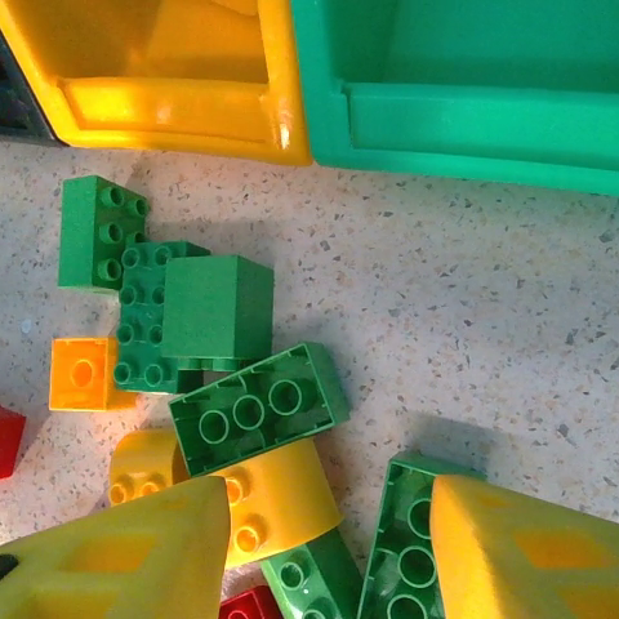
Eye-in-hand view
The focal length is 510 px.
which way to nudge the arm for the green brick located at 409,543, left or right right
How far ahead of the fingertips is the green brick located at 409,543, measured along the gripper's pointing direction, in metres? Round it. 0.05 metres
